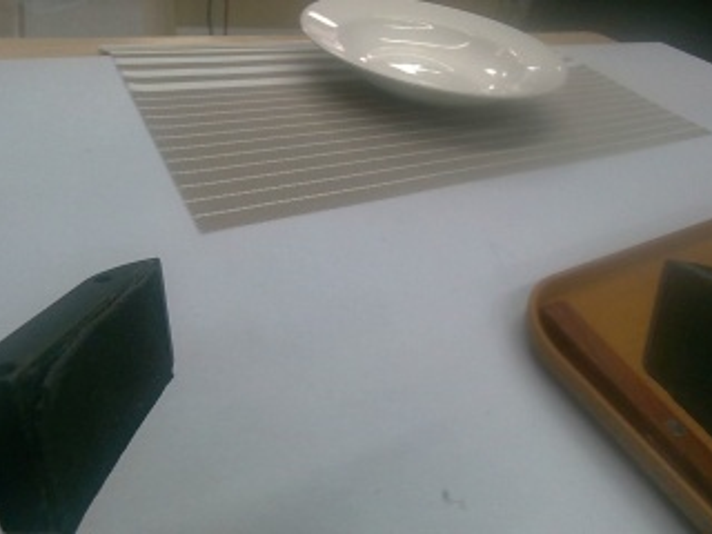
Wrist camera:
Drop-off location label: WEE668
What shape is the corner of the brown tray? The tray's corner is rounded.
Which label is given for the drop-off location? The drop-off location label is WEE668.
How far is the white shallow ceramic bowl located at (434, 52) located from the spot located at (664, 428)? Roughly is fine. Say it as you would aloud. thirty-six centimetres
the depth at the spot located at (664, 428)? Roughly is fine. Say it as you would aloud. sixteen centimetres
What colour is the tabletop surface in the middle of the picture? Pale bluish white
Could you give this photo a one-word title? Tableware
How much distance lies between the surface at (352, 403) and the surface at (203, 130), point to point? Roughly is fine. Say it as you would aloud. twenty centimetres
